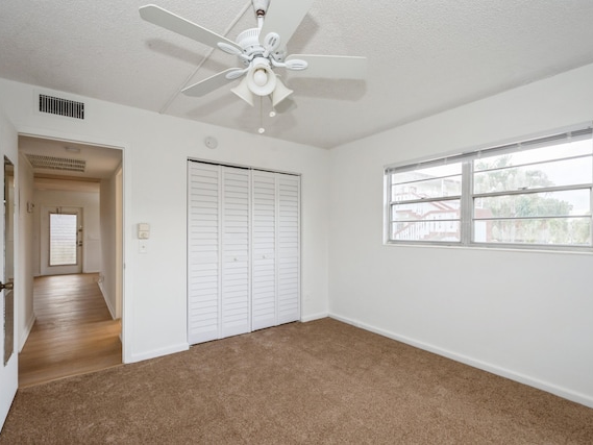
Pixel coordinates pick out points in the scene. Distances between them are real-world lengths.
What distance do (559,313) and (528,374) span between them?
590 mm

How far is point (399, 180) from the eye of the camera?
11.9 ft

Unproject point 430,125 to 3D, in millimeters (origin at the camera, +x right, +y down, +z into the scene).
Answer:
(1422, -1024, 3195)

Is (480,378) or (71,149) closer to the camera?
(480,378)

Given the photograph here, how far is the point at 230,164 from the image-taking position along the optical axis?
3.70m

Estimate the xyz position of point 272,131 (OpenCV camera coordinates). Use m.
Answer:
(-0.29, -1.11, 3.75)

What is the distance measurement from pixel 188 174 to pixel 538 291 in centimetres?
348

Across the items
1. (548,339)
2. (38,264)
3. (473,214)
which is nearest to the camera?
(548,339)

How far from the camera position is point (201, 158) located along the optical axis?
3.47m

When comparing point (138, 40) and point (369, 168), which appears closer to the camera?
point (138, 40)

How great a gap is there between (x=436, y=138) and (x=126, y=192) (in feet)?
10.4

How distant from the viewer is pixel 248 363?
2970 millimetres

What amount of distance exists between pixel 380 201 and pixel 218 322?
2.41 meters

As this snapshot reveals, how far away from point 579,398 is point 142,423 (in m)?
3.13

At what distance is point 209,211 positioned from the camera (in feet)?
11.7

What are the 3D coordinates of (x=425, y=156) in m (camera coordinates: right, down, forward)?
(1.39, -0.71, 3.26)

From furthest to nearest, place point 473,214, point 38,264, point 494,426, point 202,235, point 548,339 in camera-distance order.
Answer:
point 38,264
point 202,235
point 473,214
point 548,339
point 494,426

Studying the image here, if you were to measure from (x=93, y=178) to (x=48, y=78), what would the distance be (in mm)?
4365

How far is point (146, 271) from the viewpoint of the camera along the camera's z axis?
311 centimetres

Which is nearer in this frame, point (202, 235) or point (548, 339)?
point (548, 339)

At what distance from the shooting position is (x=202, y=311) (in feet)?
11.4

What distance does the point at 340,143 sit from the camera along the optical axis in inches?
166

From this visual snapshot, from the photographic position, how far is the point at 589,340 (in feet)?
7.15
